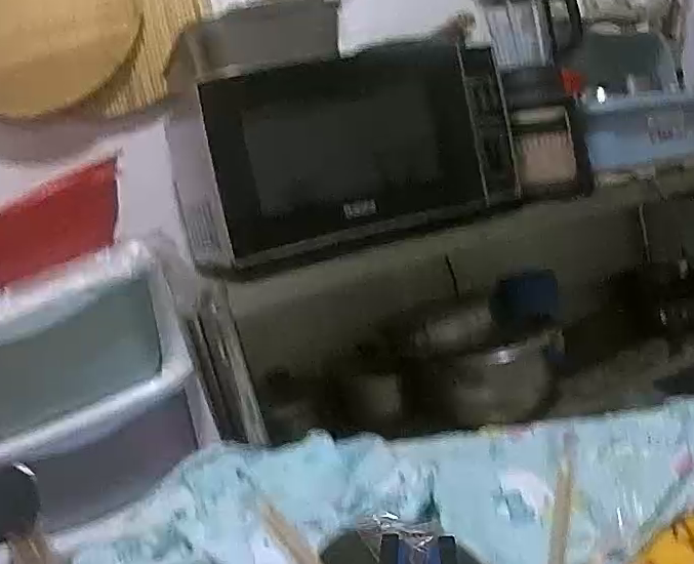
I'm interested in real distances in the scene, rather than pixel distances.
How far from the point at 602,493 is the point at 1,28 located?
116.5cm

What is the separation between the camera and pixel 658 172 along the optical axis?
1158 mm

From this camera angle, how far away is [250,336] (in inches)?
47.06

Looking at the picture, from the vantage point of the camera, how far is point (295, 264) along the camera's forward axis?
855 mm

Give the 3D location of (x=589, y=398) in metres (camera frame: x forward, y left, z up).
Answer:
(1.060, -0.437, -0.201)

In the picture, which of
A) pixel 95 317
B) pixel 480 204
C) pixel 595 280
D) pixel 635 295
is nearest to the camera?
pixel 95 317

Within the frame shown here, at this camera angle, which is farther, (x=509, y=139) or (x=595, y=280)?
(x=595, y=280)

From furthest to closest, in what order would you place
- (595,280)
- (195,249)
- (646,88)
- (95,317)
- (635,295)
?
(595,280)
(635,295)
(646,88)
(195,249)
(95,317)

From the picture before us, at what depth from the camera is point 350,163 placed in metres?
0.86

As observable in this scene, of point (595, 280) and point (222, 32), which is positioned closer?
point (222, 32)

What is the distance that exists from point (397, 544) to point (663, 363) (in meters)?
1.19

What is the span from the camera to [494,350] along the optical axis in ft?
3.24

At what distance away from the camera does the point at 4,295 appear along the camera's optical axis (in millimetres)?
731

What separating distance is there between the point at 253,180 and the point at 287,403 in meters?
0.44

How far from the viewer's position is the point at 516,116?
1.00 m

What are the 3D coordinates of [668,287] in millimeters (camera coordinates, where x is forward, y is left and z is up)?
(1290, -718, 9)

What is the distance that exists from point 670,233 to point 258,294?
1.17 meters

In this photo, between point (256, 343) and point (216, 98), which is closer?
point (216, 98)

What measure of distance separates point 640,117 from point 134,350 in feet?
3.30

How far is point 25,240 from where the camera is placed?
0.75m

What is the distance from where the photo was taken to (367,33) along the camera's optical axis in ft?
4.12

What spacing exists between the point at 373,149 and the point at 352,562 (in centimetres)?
65.7

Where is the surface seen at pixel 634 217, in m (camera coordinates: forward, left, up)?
(1.541, -0.746, 0.192)
